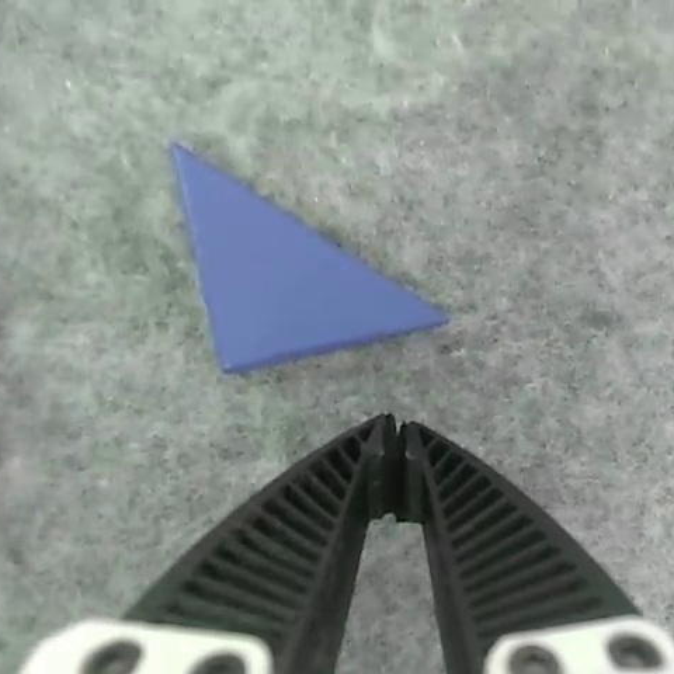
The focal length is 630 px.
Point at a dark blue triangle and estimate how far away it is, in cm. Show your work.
Location: (282, 288)
Edges: (222, 369), (312, 228)
Size in the image = √((312 − 222)² + (369 − 228)²) = 167 px
Actual size ≈ 3.3 cm
Depth = focal length × actual size ÷ size in the image = 630 × 3.3 ÷ 167 = 12.4 cm
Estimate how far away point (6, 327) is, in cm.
12.7
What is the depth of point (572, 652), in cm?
7.2
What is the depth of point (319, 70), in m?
0.143
